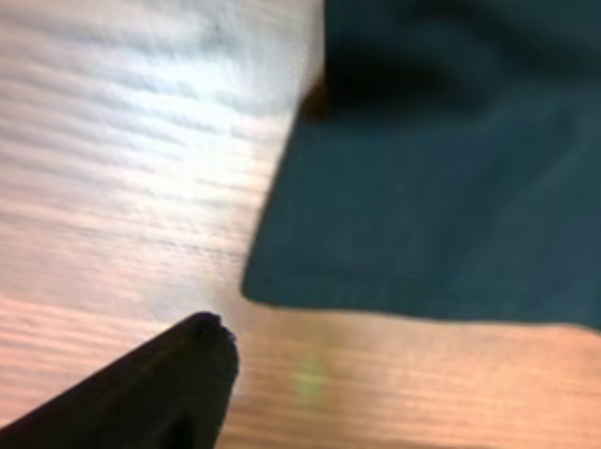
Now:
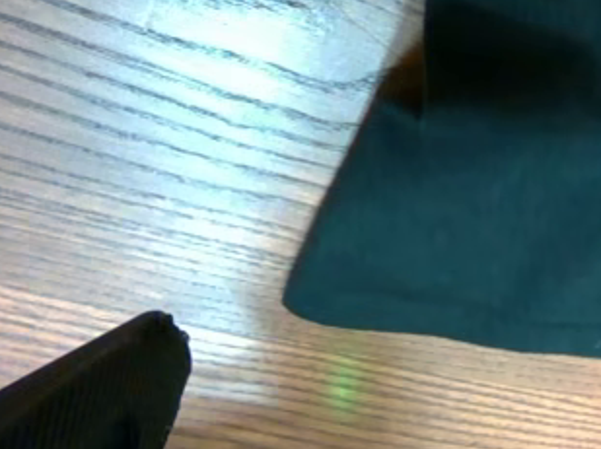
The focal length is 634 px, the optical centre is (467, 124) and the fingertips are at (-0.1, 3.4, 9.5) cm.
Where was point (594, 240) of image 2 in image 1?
[485, 216]
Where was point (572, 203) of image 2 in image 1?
[461, 186]
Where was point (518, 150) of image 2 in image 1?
[410, 148]
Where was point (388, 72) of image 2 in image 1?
[304, 97]
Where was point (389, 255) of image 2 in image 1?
[324, 244]
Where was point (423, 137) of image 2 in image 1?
[335, 145]
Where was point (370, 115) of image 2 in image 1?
[294, 132]
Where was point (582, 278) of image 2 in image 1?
[483, 250]
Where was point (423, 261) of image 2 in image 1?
[351, 245]
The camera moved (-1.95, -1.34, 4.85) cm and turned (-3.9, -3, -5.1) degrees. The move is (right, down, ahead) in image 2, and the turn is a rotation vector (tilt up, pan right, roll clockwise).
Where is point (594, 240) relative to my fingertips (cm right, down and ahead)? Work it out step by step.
Same point in image 1: (485, 216)
Lens distortion: small
Corrected for the turn = (485, 216) rotated by (3.9, 3, 5.1) degrees = (512, 175)
Disparity in x = 512 − 594 = -82 px
Pixels from centre = 512 − 467 = 45 px
Depth = (focal length × move right − pixels from centre × move ahead) / disparity = (634 × (-1.95) − 45 × 4.85) / (-82) = (-1236.3 − 218.25) / (-82) = -1454.55 / (-82) = 17.7 cm
Right of the camera = (x − centre x) × depth / focal length = (594 − 467) × 17.7 / 634 = 3.5 cm
Down from the camera = (y − centre y) × depth / focal length = (240 − 124) × 17.7 / 634 = 3.2 cm
Offset = (right, down, depth) − fingertips = (3.5, 3.2, 17.7) − (-0.1, 3.4, 9.5) = (3.6, -0.2, 8.2) cm
Would closing now pinch that exact spot? no
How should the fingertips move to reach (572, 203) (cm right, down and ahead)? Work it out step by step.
Same point in image 1: (461, 186)
Lens distortion: small
Corrected for the turn = (461, 186) rotated by (3.9, 3, 5.1) degrees = (491, 143)
Disparity in x = 491 − 572 = -81 px
Pixels from centre = 491 − 467 = 24 px
Depth = (focal length × move right − pixels from centre × move ahead) / disparity = (634 × (-1.95) − 24 × 4.85) / (-81) = (-1236.3 − 116.4) / (-81) = -1352.7 / (-81) = 16.7 cm
Right of the camera = (x − centre x) × depth / focal length = (572 − 467) × 16.7 / 634 = 2.8 cm
Down from the camera = (y − centre y) × depth / focal length = (203 − 124) × 16.7 / 634 = 2.1 cm
Offset = (right, down, depth) − fingertips = (2.8, 2.1, 16.7) − (-0.1, 3.4, 9.5) = (2.9, -1.3, 7.2) cm
Would closing now pinch that exact spot? no
